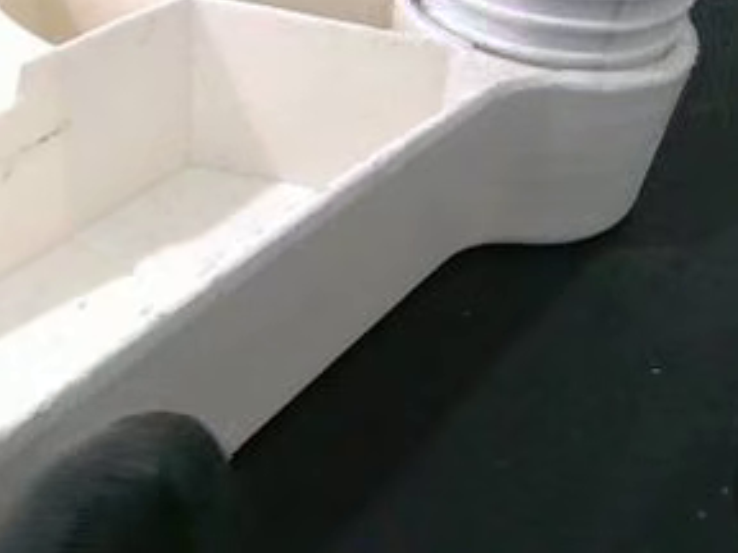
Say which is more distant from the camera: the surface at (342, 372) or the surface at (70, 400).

the surface at (342, 372)

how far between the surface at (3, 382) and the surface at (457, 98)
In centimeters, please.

9.7 centimeters

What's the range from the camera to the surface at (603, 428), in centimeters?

19.0 centimeters

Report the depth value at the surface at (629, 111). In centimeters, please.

20.5 centimeters

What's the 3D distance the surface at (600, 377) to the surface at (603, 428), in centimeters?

1.3 centimeters

